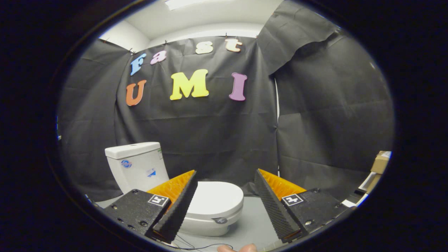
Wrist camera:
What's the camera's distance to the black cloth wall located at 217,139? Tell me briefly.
I'd say 110.9 cm.

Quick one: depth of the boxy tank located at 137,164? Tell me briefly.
Around 39.7 cm.

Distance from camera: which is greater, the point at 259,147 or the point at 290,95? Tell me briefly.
The point at 259,147 sits farther back.

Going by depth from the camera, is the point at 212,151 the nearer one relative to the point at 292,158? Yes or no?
No

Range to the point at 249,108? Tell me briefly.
Depth: 104.9 cm.

